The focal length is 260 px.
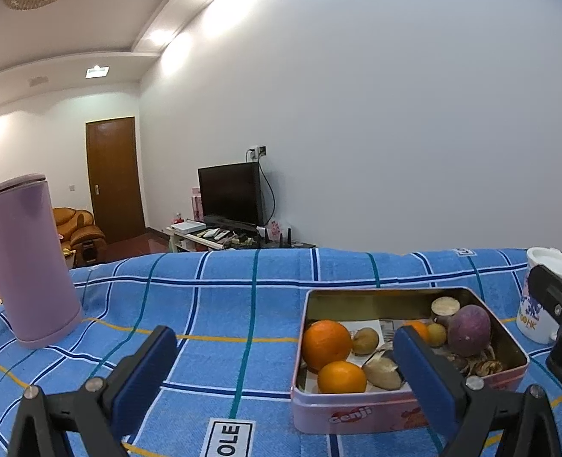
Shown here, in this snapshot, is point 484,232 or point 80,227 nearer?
point 484,232

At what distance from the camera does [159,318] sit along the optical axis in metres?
0.307

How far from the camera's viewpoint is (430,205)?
1.120 m

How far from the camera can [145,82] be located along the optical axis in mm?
3415

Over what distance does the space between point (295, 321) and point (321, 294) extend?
0.157ft

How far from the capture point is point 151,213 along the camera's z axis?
3913 millimetres

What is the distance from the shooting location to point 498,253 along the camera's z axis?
0.311 m

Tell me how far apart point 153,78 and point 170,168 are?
1629 mm

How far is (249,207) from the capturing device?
6.055ft

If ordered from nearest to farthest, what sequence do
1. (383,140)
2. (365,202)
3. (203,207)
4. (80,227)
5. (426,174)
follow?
(426,174) < (383,140) < (365,202) < (203,207) < (80,227)

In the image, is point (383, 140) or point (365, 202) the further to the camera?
point (365, 202)

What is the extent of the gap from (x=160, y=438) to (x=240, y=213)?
1832mm

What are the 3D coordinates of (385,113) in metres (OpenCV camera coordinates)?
(0.532, -0.604, 1.183)

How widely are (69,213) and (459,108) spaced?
429.0 centimetres

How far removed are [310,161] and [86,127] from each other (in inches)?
152.68

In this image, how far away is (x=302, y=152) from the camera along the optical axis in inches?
63.64

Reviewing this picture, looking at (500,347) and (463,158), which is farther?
(463,158)

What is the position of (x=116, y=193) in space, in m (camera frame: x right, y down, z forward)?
(-2.735, -0.646, 3.732)

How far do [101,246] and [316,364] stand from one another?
11.176 ft

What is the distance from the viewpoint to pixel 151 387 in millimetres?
72

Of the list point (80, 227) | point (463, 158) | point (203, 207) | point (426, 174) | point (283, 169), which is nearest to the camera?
point (463, 158)

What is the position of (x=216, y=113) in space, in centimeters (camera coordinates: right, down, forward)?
(-58.8, -106.0, 218.5)

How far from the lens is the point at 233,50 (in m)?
1.871
